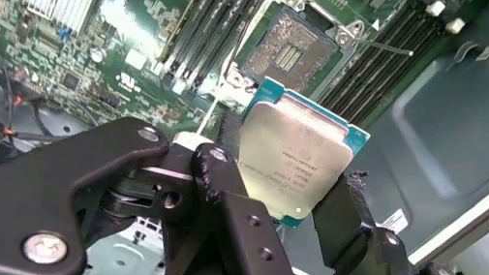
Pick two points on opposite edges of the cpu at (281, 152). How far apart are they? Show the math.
True size ~ 4.2 cm
Edge pixels: (240, 128), (334, 183)
Size in the image = sqrt((334 - 240)**2 + (183 - 128)**2) = 109 px
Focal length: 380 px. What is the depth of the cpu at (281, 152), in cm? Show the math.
Distance from the camera = focal length * true size / size in the image = 380 * 4.2 / 109 = 14.6 cm
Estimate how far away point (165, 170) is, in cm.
10.2
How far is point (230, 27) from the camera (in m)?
0.28
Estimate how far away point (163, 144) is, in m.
0.10
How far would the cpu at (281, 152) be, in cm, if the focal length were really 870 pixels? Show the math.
Distance from the camera = focal length * true size / size in the image = 870 * 4.2 / 109 = 33.5 cm
